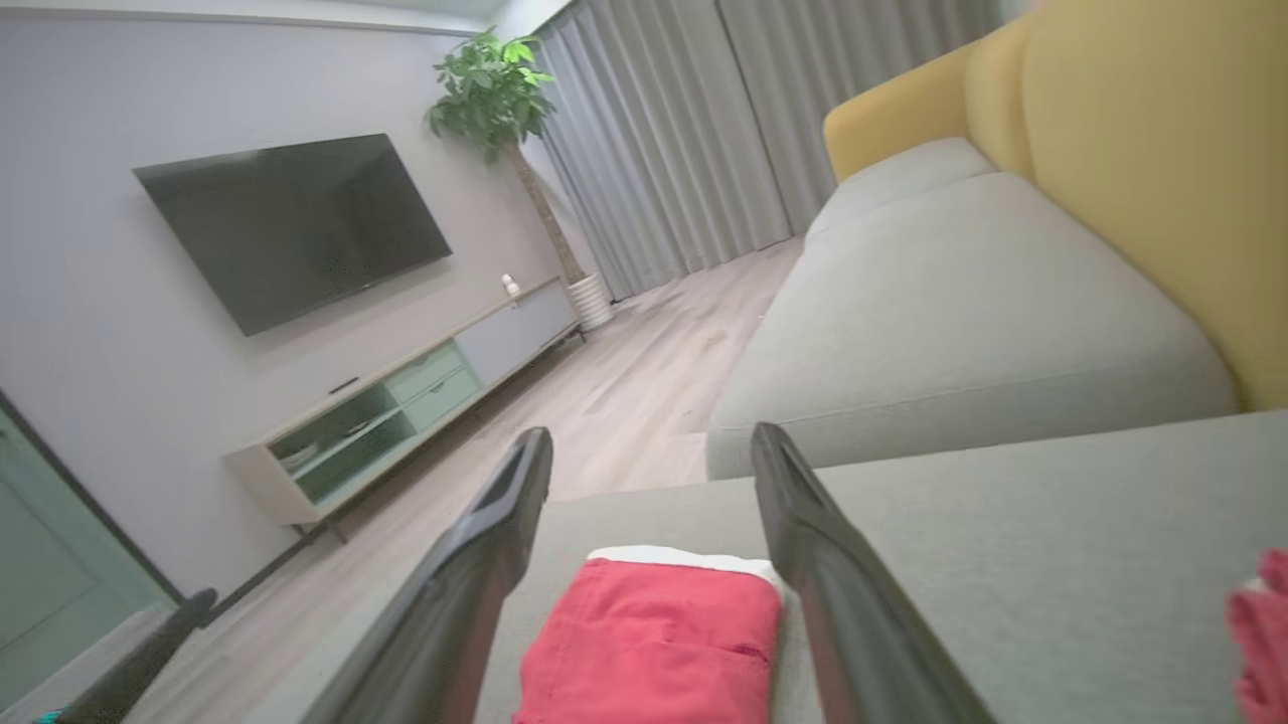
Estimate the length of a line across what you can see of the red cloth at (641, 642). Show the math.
True size ≈ 14.6 cm
Edge pixels: (534, 642), (774, 642)
Apparent size = 774 − 534 = 240 px
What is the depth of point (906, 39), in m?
2.806
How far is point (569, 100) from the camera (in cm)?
371.0
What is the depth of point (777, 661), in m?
0.286
